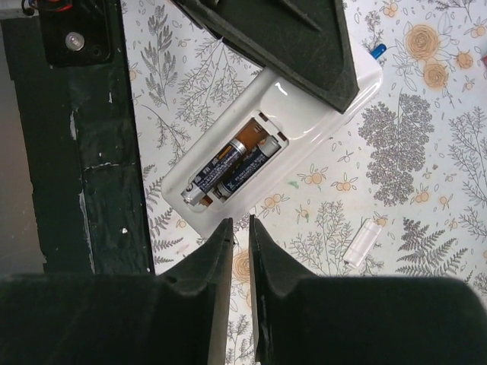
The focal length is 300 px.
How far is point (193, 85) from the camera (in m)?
0.331
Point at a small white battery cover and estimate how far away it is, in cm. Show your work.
Pixel: (367, 235)
Opposite edges: (349, 264), (375, 223)
Size in pixels = √((375 − 349)² + (264 − 223)²) = 49 px
Physical size ≈ 5.7 cm
Distance from the camera = focal length × physical size ÷ size in pixels = 300 × 5.7 ÷ 49 = 34.9 cm
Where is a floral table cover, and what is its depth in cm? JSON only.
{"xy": [405, 166], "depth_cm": 34.8}
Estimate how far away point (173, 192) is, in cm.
17.3
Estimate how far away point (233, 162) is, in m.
0.159
